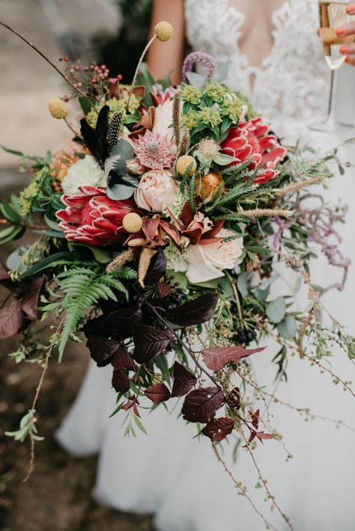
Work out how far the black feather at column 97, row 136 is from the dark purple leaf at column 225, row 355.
32.6cm
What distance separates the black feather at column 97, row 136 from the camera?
99.8cm
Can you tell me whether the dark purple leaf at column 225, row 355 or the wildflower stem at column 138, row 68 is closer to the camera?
the dark purple leaf
